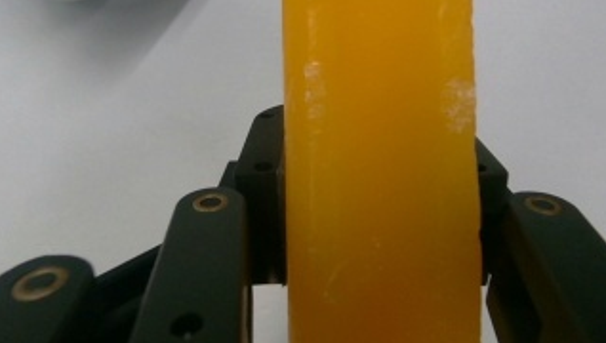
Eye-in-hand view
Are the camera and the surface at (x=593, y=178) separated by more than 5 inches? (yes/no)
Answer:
yes
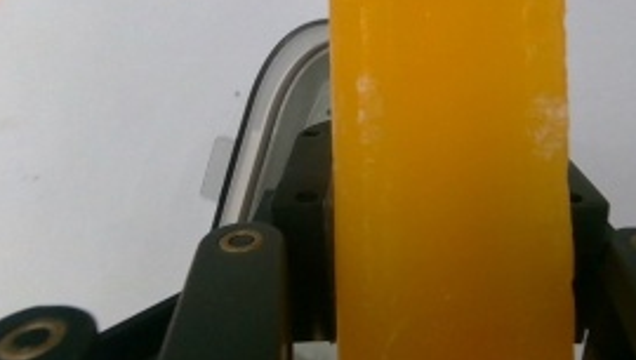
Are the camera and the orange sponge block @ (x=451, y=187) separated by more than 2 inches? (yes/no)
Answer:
yes
